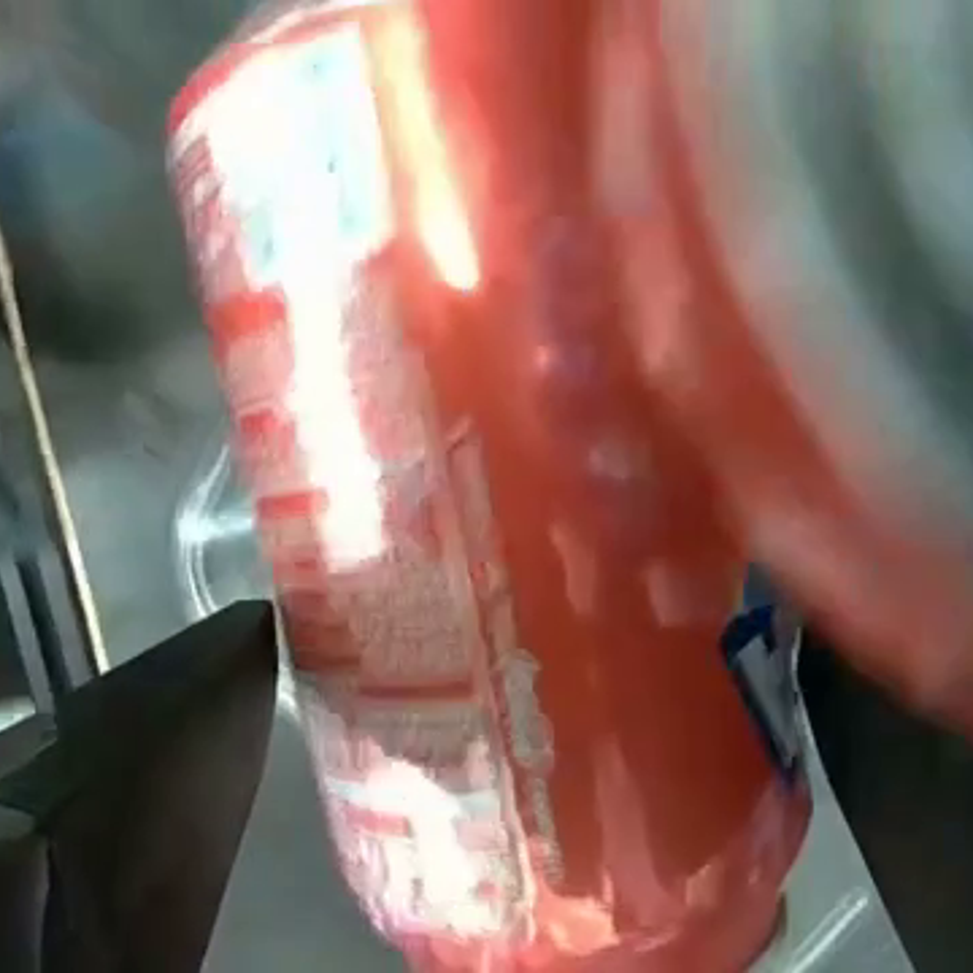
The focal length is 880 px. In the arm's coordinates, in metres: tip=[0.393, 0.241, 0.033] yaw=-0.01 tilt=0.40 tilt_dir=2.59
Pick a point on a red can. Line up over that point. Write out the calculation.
Red can: pixel (568, 806)
Where the gripper would land: (540, 638)
Gap right in the picture ≈ 0.011 m
Gap up in the picture ≈ -0.006 m
Picture right, in the arm's axes = (cos(yaw), sin(yaw)) = (cos(-0.01), sin(-0.01)) = (1.000, -0.010)
Picture up, in the arm's axes = (-sin(yaw), cos(yaw)) = (0.010, 1.000)
Move = gap right * picture right + gap up * picture up = 0.011 * (1.000, -0.010) + (-0.006) * (0.010, 1.000) = (0.011, -0.006) m
New position = tip + move = (0.393, 0.241) + (0.011, -0.006) = (0.404, 0.235) m
Length of the move = sqrt(0.011^2 + (-0.006)^2) = 0.013 m
Lined up to begin with (within 0.02 m)? 0.013 < 0.02, so yes
